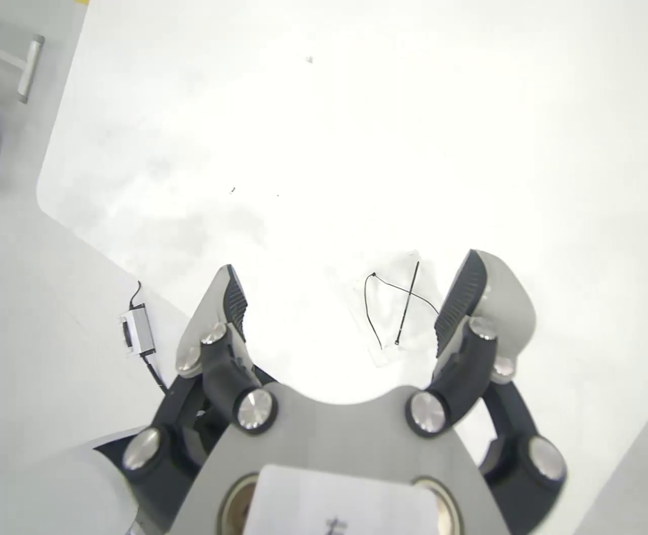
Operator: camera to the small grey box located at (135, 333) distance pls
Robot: Approx. 1256 millimeters
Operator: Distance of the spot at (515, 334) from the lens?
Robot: Approx. 76 millimeters
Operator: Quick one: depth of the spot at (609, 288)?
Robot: Approx. 214 millimeters
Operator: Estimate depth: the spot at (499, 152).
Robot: Approx. 239 millimeters
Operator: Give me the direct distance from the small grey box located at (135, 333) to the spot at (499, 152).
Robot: Approx. 1761 millimeters
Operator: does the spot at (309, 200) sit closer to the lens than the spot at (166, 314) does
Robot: Yep
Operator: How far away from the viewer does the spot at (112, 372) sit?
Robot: Approx. 1362 millimeters
